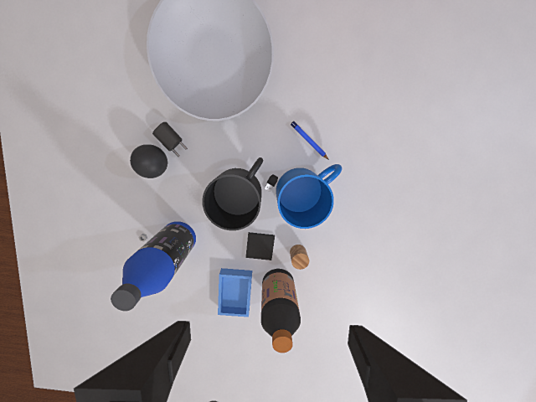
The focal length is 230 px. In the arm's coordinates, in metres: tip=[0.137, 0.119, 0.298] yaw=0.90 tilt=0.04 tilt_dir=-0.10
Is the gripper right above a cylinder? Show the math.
Cylinder: at (299, 256)
Going straight down, the gripper lands at: (268, 191)
Error right in the image ≈ 0.060 m
Error up in the image ≈ -0.114 m
Image right, in the arm's axes = (cos(yaw), sin(yaw)) = (cos(0.90), sin(0.90)) = (0.622, 0.783)
Image up, in the arm's axes = (-sin(yaw), cos(yaw)) = (-0.783, 0.622)
Move = error right × image right + error up × image up = 0.060 × (0.622, 0.783) + (-0.114) × (-0.783, 0.622) = (0.127, -0.024) m
New position = tip + move = (0.137, 0.119) + (0.127, -0.024) = (0.264, 0.095) m
Length of the move = √(0.127² + (-0.024)²) = 0.129 m
Lined up (within 0.02 m)? 0.129 ≥ 0.02, so no
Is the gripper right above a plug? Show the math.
Plug: at (271, 182)
Going straight down, the gripper lands at: (268, 191)
Error right in the image ≈ 0.006 m
Error up in the image ≈ 0.018 m
Image right, in the arm's axes = (cos(yaw), sin(yaw)) = (cos(0.90), sin(0.90)) = (0.622, 0.783)
Image up, in the arm's axes = (-sin(yaw), cos(yaw)) = (-0.783, 0.622)
Move = error right × image right + error up × image up = 0.006 × (0.622, 0.783) + 0.018 × (-0.783, 0.622) = (-0.010, 0.016) m
New position = tip + move = (0.137, 0.119) + (-0.010, 0.016) = (0.127, 0.135) m
Length of the move = √((-0.010)² + 0.016²) = 0.019 m
Lined up (within 0.02 m)? 0.019 < 0.02, so yes
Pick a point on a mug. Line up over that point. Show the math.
Mug: at (234, 198)
Going straight down, the gripper lands at: (268, 191)
Error right in the image ≈ -0.063 m
Error up in the image ≈ -0.013 m
Image right, in the arm's axes = (cos(yaw), sin(yaw)) = (cos(0.90), sin(0.90)) = (0.622, 0.783)
Image up, in the arm's axes = (-sin(yaw), cos(yaw)) = (-0.783, 0.622)
Move = error right × image right + error up × image up = -0.063 × (0.622, 0.783) + (-0.013) × (-0.783, 0.622) = (-0.029, -0.057) m
New position = tip + move = (0.137, 0.119) + (-0.029, -0.057) = (0.108, 0.062) m
Length of the move = √((-0.029)² + (-0.057)²) = 0.064 m
Lined up already (within 0.02 m)? 0.064 ≥ 0.02, so no
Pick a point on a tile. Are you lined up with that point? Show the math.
Tile: at (260, 246)
Going straight down, the gripper lands at: (268, 191)
Error right in the image ≈ -0.014 m
Error up in the image ≈ -0.109 m
Image right, in the arm's axes = (cos(yaw), sin(yaw)) = (cos(0.90), sin(0.90)) = (0.622, 0.783)
Image up, in the arm's axes = (-sin(yaw), cos(yaw)) = (-0.783, 0.622)
Move = error right × image right + error up × image up = -0.014 × (0.622, 0.783) + (-0.109) × (-0.783, 0.622) = (0.077, -0.079) m
New position = tip + move = (0.137, 0.119) + (0.077, -0.079) = (0.214, 0.040) m
Length of the move = √(0.077² + (-0.079)²) = 0.110 m
Lined up (within 0.02 m)? 0.110 ≥ 0.02, so no
